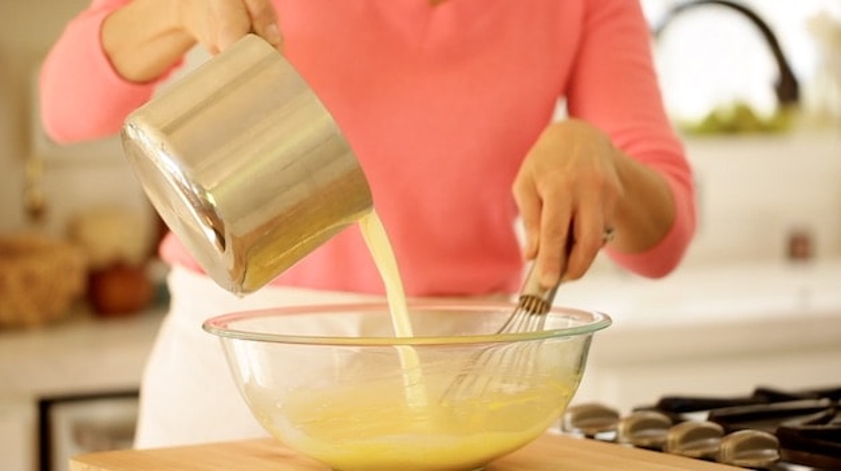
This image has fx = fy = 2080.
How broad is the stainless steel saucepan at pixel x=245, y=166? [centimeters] 14.1 centimeters wide.
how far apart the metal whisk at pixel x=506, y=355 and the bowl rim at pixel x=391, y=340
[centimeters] Somewhere around 8.1 centimeters.
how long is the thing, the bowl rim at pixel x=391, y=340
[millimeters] Maybe 282 millimeters.
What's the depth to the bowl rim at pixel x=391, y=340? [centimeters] That's 133.4 centimeters.
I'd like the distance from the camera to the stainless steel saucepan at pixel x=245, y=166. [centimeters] That's 135.4 centimeters.
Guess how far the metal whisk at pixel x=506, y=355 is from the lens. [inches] About 53.6 inches from the camera.
